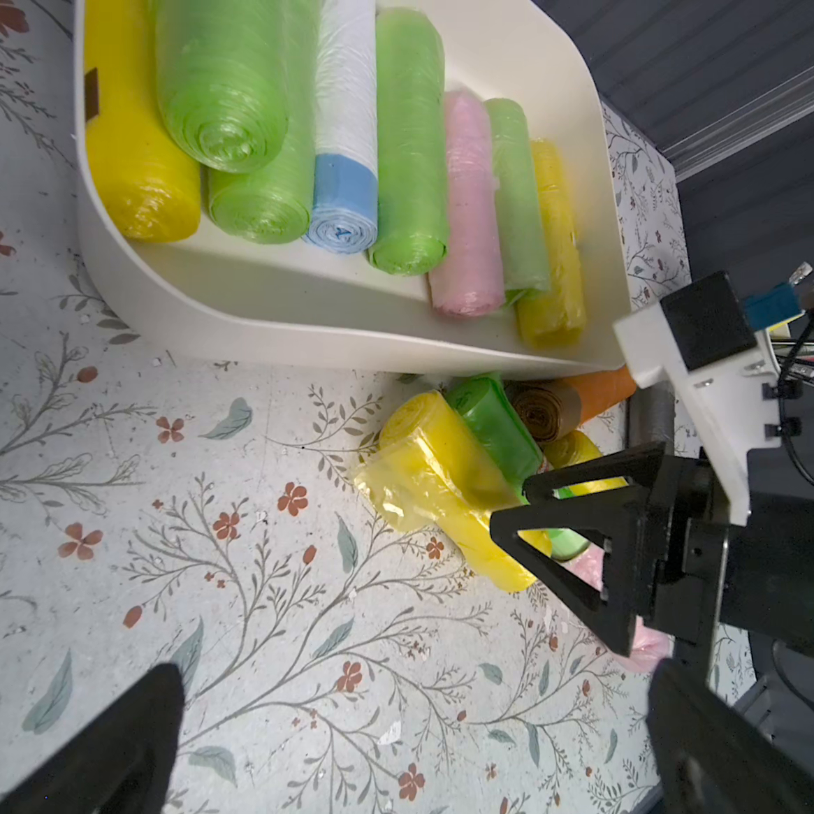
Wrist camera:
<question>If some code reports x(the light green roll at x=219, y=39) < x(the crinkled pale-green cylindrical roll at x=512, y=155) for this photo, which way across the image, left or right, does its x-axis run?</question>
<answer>right</answer>
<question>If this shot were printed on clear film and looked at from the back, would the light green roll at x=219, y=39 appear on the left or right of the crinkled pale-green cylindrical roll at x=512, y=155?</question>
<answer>right</answer>
